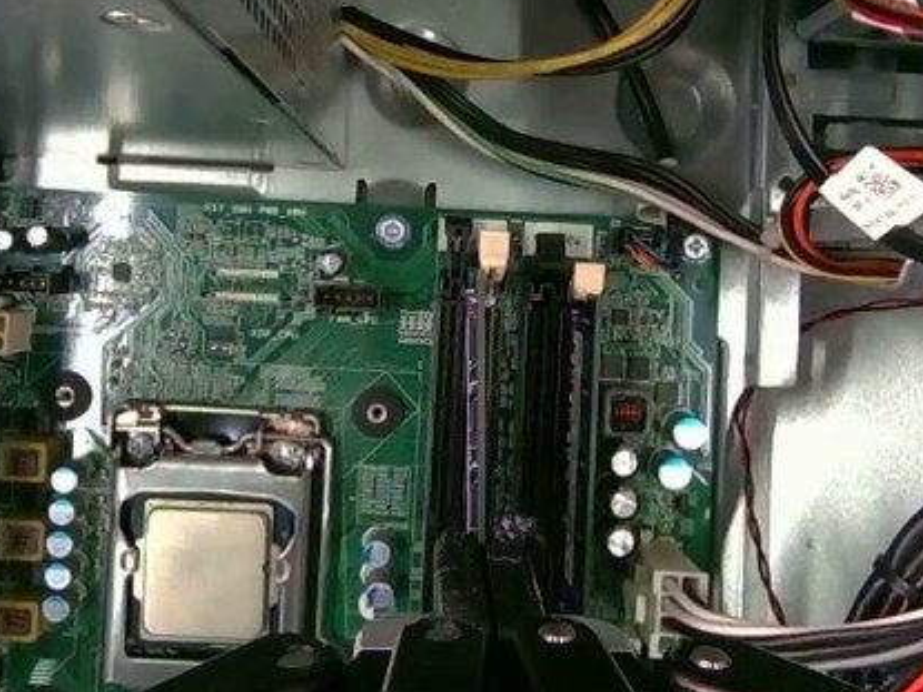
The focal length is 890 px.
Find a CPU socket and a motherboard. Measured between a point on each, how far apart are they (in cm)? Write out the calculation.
CPU socket: at (221, 490), depth: about 20.5 cm
Motherboard: at (58, 446), depth: about 21.0 cm
Gap in the image plane: about 4.1 cm
Depth gap = 21.0 - 20.5 = 0.5 cm
Total distance = sqrt(gap in the image plane^2 + depth gap^2) = sqrt(4.1^2 + 0.5^2) = 4.1 cm
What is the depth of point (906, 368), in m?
0.225
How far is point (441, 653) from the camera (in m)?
0.097
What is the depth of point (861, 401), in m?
0.225
